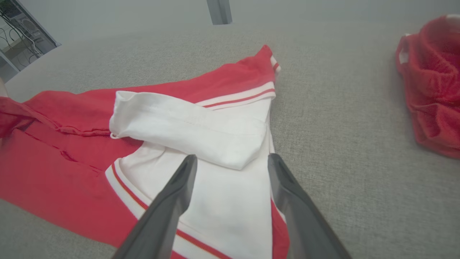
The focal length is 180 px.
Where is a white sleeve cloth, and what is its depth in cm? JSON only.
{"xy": [155, 118], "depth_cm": 13.6}
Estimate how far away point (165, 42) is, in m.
0.316
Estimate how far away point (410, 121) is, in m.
0.136
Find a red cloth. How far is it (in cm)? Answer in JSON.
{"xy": [424, 75], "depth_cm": 12.8}
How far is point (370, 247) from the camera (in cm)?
9.7
